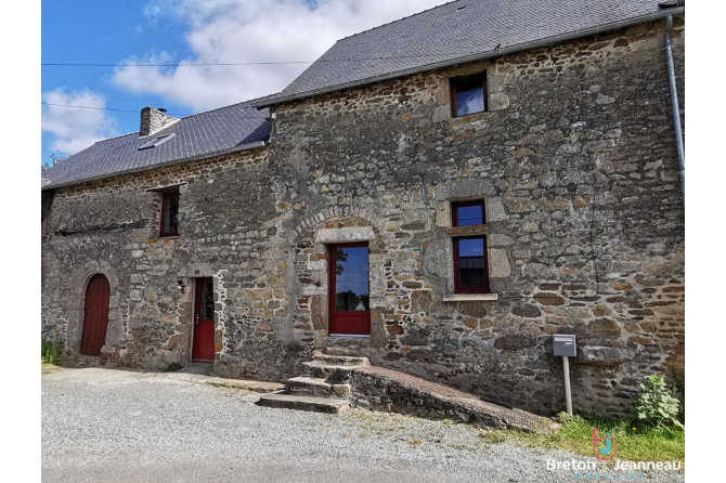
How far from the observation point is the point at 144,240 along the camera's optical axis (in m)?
8.39

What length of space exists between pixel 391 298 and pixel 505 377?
1.80 metres

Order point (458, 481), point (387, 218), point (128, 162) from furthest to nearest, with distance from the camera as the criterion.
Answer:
point (128, 162) → point (387, 218) → point (458, 481)

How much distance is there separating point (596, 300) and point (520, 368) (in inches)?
48.1

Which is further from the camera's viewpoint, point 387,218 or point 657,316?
point 387,218

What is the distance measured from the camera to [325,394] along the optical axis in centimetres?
548

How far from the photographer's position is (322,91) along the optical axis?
6742 millimetres

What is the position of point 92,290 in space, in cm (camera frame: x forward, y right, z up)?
(902, -568, -104)

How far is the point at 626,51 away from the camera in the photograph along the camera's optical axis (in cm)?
528

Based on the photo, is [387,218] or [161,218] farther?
[161,218]

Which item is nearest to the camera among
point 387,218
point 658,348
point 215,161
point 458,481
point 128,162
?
point 458,481

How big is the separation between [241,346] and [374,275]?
2.67m

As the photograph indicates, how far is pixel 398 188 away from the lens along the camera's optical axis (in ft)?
20.5

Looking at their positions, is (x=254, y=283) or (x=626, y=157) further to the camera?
(x=254, y=283)

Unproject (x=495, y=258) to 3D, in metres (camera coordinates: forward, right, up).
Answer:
(5.60, 1.73, -0.22)

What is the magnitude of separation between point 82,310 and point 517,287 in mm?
8635

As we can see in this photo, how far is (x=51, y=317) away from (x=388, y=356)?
25.4 feet

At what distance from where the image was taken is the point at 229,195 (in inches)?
299

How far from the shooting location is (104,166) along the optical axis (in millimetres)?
9781

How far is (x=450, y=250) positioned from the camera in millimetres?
5867

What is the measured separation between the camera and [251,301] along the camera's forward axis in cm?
716

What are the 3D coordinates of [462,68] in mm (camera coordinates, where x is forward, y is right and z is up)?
(6102, 1409, 2457)

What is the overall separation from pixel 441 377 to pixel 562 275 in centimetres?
203
